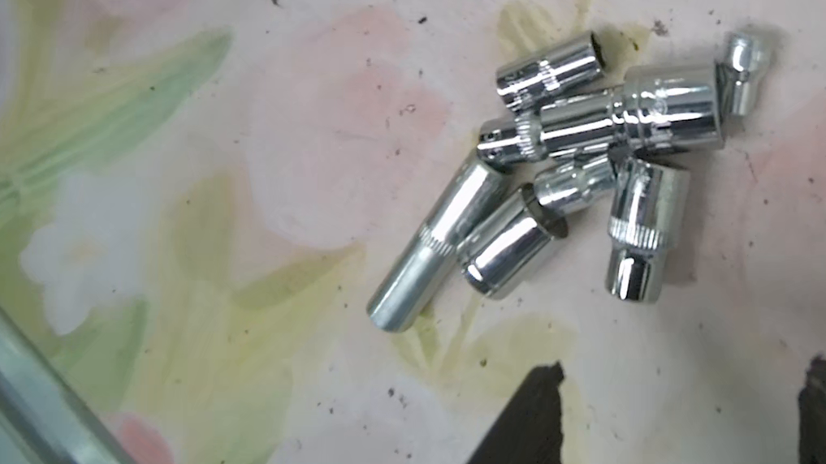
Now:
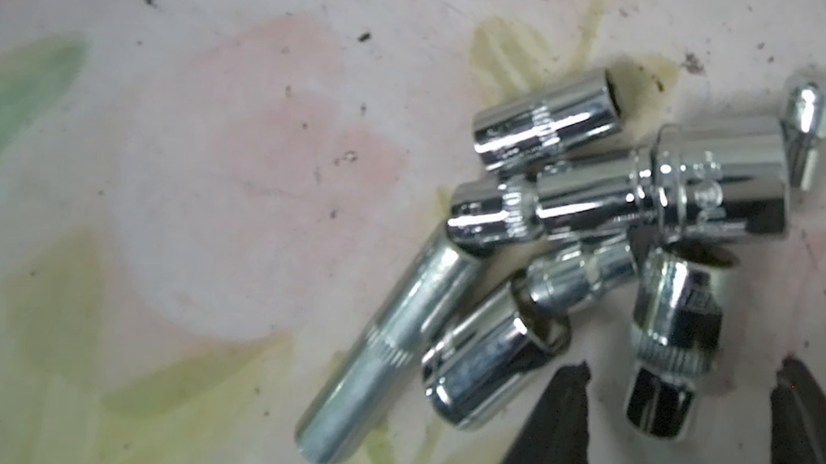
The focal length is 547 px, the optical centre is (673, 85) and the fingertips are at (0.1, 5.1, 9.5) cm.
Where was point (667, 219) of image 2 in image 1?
[632, 134]
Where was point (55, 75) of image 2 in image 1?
[210, 58]
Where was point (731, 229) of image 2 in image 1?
[677, 137]
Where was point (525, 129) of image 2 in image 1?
[533, 76]
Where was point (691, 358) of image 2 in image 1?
[656, 234]
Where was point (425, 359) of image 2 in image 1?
[462, 246]
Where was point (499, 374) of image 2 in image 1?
[516, 254]
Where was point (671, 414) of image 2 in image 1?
[640, 280]
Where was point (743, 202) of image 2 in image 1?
[684, 115]
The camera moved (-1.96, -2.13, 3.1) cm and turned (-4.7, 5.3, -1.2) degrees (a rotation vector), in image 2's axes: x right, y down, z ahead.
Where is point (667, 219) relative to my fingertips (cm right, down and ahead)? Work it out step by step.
Same point in image 1: (632, 134)
Lens distortion: small
With the camera's turn undone = (632, 134) rotated by (4.7, -5.3, 1.2) degrees = (580, 88)
Disparity in y = 88 − 219 = -131 px
Pixels from centre = 88 − 85 = 3 px
Depth = (focal length × move down − pixels from centre × move ahead) ÷ disparity = (547 × (-2.13) − 3 × 3.1) ÷ (-131) = (-1165.11 − 9.3) ÷ (-131) = -1174.41 ÷ (-131) = 9.0 cm
Right of the camera = (x − centre x) × depth ÷ focal length = (667 − 673) × 9.0 ÷ 547 = -0.1 cm
Down from the camera = (y − centre y) × depth ÷ focal length = (219 − 85) × 9.0 ÷ 547 = 2.2 cm
From the fingertips = (right, down, depth) − fingertips = (-0.1, 2.2, 9.0) − (0.1, 5.1, 9.5) = (-0.2, -2.9, -0.5) cm
Would closing now pinch that exact spot? no
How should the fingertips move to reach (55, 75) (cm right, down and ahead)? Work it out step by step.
Same point in image 1: (210, 58)
Lens distortion: small
With the camera's turn undone = (210, 58) rotated by (4.7, -5.3, 1.2) degrees = (112, -3)
Disparity in y = -3 − 75 = -78 px
Pixels from centre = -3 − 85 = -88 px
Depth = (focal length × move down − pixels from centre × move ahead) ÷ disparity = (547 × (-2.13) − (-88) × 3.1) ÷ (-78) = (-1165.11 − (-272.8)) ÷ (-78) = -892.31 ÷ (-78) = 11.4 cm
Right of the camera = (x − centre x) × depth ÷ focal length = (55 − 673) × 11.4 ÷ 547 = -12.9 cm
Down from the camera = (y − centre y) × depth ÷ focal length = (75 − 85) × 11.4 ÷ 547 = -0.2 cm
From the fingertips = (right, down, depth) − fingertips = (-12.9, -0.2, 11.4) − (0.1, 5.1, 9.5) = (-13.0, -5.3, 1.9) cm
Would closing now pinch that exact spot? no
